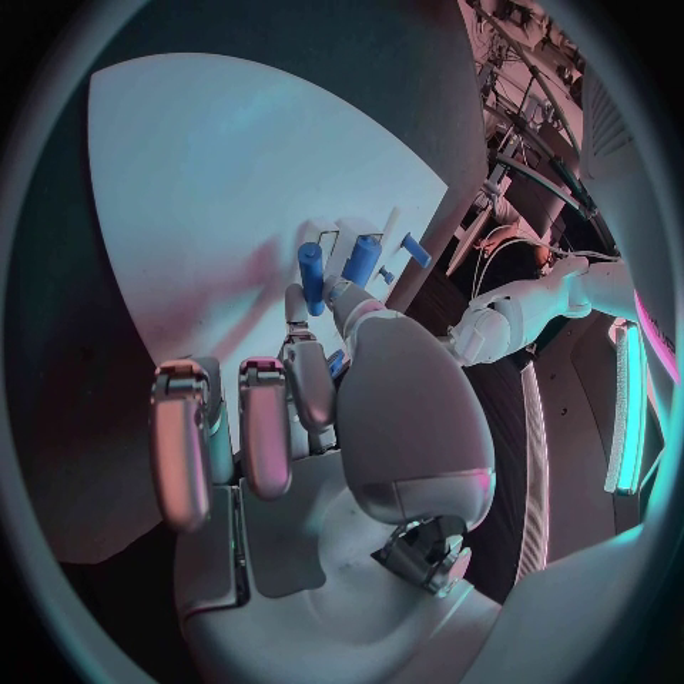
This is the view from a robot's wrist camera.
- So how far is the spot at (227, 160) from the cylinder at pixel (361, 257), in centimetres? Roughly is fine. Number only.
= 11
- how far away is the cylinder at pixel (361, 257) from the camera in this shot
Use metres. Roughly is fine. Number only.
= 0.15
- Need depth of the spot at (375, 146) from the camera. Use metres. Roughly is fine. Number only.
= 0.11
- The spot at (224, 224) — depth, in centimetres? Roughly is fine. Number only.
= 8
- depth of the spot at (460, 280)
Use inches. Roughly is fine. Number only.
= 78
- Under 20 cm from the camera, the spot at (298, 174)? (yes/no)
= yes
